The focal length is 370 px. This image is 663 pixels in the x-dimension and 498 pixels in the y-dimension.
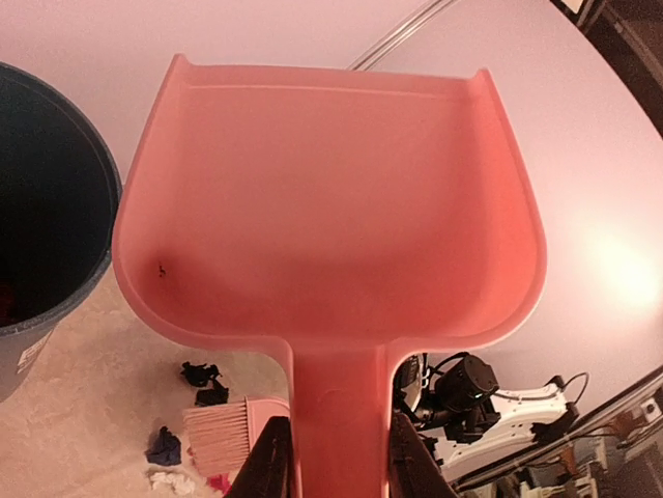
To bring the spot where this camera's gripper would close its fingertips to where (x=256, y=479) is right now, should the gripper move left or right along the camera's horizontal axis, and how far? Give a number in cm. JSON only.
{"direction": "left", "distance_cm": 1.7}

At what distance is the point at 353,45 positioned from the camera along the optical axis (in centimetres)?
70.8

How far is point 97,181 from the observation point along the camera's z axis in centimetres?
25.2

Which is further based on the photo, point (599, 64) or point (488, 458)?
point (488, 458)

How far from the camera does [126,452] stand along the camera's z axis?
0.352 metres

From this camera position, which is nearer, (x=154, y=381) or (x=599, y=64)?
(x=154, y=381)

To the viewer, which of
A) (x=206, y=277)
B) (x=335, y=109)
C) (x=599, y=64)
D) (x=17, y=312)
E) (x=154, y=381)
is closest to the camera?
(x=206, y=277)

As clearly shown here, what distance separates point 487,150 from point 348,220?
0.065 m

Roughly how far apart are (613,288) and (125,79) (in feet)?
3.288

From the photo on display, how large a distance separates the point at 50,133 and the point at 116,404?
332 millimetres

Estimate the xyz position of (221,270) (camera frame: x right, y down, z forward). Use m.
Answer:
(-0.040, 0.007, 0.127)

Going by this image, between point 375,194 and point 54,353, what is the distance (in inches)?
17.57

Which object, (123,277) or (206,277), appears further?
(206,277)

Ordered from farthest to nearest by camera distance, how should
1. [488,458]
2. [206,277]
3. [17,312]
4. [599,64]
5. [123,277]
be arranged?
[488,458], [599,64], [17,312], [206,277], [123,277]

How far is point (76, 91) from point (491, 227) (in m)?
0.519

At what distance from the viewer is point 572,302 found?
68.6cm

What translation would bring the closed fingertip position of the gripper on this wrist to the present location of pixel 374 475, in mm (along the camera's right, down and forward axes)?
(9, 5, -16)

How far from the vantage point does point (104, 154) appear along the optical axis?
25.3 cm

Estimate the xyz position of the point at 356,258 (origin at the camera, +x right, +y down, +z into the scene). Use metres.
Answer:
(0.009, 0.003, 0.135)

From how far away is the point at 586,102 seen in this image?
617 millimetres

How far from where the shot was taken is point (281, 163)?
13.9cm

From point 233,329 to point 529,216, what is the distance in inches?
4.22

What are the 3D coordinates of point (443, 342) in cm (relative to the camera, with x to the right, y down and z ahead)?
(2.9, 2.4, 9.0)

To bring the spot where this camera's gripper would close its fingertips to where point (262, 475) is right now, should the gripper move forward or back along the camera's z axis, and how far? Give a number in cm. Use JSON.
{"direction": "back", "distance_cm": 2.9}

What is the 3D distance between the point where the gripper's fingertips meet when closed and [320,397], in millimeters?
19

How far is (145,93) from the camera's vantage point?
0.479 meters

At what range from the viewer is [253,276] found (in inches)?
5.02
